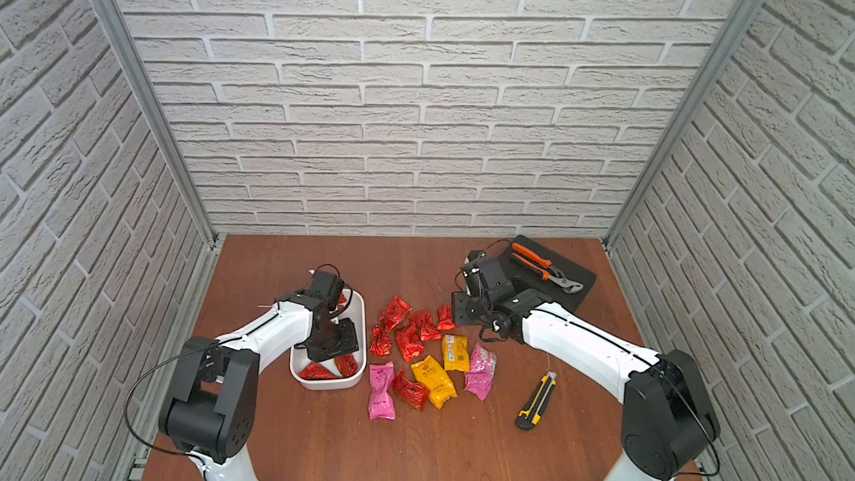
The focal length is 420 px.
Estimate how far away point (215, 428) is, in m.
0.48
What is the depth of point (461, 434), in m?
0.88
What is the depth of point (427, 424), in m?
0.89
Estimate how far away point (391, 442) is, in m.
0.87
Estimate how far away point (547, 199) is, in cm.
117.2
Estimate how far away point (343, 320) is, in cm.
87.4
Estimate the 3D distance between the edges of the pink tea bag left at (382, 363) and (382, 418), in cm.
11.5
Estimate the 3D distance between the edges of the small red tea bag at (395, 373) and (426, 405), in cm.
9.2
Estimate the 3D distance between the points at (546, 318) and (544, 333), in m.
0.02
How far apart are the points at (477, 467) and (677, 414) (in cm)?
45.6
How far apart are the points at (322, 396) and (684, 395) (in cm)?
66.7
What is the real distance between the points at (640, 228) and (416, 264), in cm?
61.5
